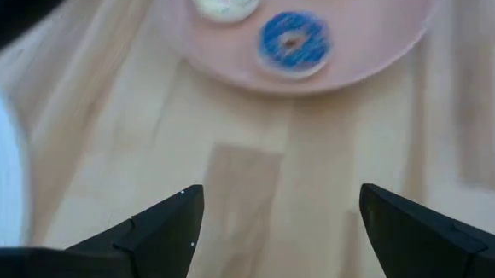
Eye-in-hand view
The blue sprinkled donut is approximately 4.5 centimetres in width.
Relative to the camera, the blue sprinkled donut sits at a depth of 17.8 centimetres.
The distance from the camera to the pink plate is 19.4 centimetres.
